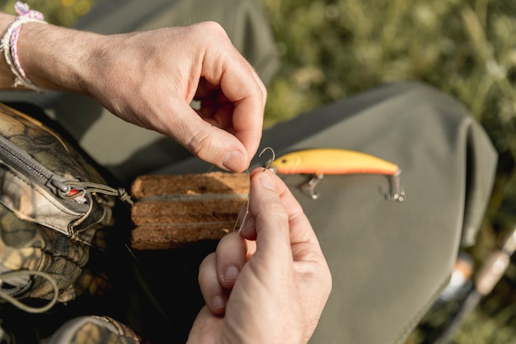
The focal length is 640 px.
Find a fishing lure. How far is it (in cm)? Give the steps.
Pixel: (337, 167)
Edge pixels: (269, 163), (400, 175)
Span in the image = √((400 − 269)² + (175 − 163)²) = 132 px
Real span ≈ 10.0 cm
Depth = focal length × real span / span in the image = 640 × 10.0 / 132 = 48.5 cm
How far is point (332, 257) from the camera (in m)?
0.459
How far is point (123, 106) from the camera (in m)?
0.439
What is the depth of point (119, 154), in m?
0.521
